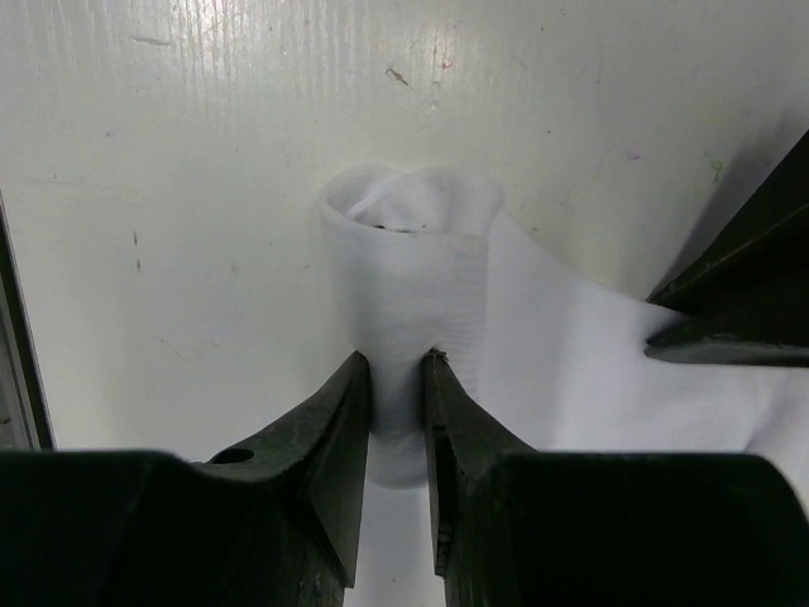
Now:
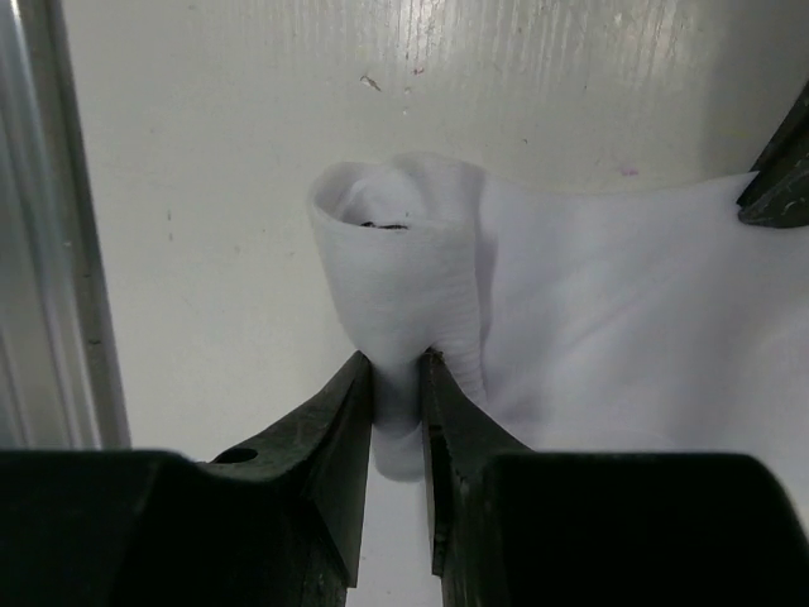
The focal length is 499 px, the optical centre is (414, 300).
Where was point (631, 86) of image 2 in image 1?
[634, 82]
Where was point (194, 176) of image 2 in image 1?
[172, 185]
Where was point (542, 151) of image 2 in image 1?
[563, 141]
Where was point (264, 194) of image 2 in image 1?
[270, 200]
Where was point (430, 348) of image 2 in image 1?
moved
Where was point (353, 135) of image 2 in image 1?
[377, 131]
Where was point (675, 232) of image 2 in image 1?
[668, 206]
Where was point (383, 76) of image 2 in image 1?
[410, 69]
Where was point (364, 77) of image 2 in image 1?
[389, 70]
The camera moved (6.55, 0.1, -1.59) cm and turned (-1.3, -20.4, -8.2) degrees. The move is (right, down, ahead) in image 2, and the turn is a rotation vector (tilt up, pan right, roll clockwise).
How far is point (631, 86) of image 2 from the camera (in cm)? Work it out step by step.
In image 1: (634, 82)
Lens distortion: small
With the camera's turn undone = (634, 82) rotated by (1.3, 20.4, 8.2) degrees = (948, 61)
Shift in x = 948 − 631 = 317 px
Pixels from centre = 948 − 414 = 534 px
Depth = (focal length × move right − pixels from centre × move ahead) / shift = (499 × 6.55 − 534 × (-1.59)) / 317 = (3268.45 − (-849.06)) / 317 = 4117.51 / 317 = 13.0 cm
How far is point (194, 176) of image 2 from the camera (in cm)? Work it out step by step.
In image 1: (172, 185)
Lens distortion: small
With the camera's turn undone = (172, 185) rotated by (1.3, 20.4, 8.2) degrees = (382, 166)
Shift in x = 382 − 194 = 188 px
Pixels from centre = 382 − 414 = -32 px
Depth = (focal length × move right − pixels from centre × move ahead) / shift = (499 × 6.55 − (-32) × (-1.59)) / 188 = (3268.45 − 50.88) / 188 = 3217.57 / 188 = 17.1 cm
